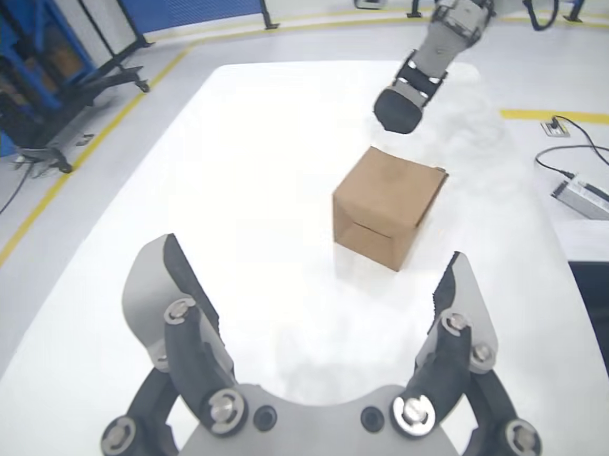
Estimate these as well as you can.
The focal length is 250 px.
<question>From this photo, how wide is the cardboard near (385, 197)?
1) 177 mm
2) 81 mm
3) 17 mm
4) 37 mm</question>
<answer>2)</answer>
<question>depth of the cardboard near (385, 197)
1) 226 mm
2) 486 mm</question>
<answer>1)</answer>
